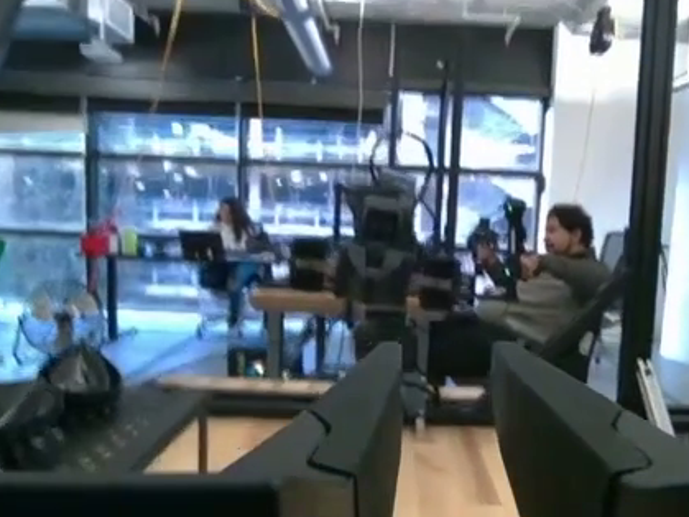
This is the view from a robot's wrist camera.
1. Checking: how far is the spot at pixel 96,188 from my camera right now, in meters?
4.716 meters from the camera.
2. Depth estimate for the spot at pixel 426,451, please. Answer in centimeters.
It's roughly 66.4 centimeters from the lens.
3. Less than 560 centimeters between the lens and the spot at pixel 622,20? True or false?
true
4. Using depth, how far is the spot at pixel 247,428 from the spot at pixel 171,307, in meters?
About 4.037 meters.
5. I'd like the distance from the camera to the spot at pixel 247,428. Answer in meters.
It's roughly 0.741 meters from the lens.
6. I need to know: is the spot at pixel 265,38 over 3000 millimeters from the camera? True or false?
true
